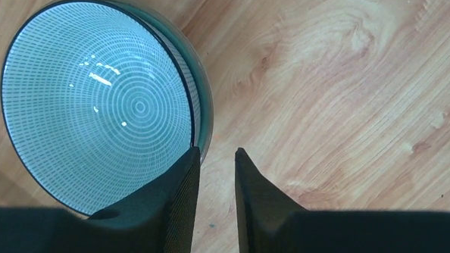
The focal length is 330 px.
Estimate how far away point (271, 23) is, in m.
0.212
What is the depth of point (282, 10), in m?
0.209
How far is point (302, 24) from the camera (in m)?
0.209
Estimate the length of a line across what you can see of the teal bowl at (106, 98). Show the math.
Real size ≈ 11.2 cm
Opposite edges: (10, 137), (193, 50)
Size in the image = √((193 − 10)² + (137 − 50)²) = 203 px
